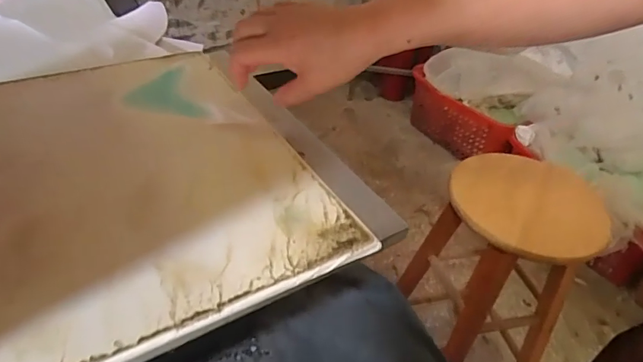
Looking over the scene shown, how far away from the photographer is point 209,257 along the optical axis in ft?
1.006

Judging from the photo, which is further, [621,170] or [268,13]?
[621,170]

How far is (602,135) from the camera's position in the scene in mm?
1517

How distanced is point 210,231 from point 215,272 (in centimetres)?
4.1

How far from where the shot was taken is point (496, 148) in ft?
6.071

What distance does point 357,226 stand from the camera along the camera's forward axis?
340 millimetres

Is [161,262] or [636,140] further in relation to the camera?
[636,140]

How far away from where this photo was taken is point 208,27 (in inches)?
82.27

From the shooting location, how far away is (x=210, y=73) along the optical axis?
0.526 m

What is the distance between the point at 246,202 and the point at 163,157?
0.318ft

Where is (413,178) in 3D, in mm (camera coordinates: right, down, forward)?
(386, -9, 1851)

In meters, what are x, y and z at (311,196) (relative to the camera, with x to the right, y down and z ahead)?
(-0.008, 0.013, 0.364)

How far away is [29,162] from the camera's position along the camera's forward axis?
14.26 inches

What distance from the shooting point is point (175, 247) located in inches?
12.37

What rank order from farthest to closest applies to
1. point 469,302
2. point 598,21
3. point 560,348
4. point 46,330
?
point 560,348
point 469,302
point 598,21
point 46,330

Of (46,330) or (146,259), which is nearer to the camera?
(46,330)

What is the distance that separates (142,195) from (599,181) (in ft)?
5.206

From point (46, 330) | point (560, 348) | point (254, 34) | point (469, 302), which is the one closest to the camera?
point (46, 330)

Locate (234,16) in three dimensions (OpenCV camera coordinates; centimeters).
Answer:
(-42.3, -79.5, 212.4)

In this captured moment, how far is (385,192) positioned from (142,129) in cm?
147.9

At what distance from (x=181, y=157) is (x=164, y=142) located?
2.9 centimetres

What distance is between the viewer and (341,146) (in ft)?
6.749

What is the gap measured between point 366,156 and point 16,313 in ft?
6.024
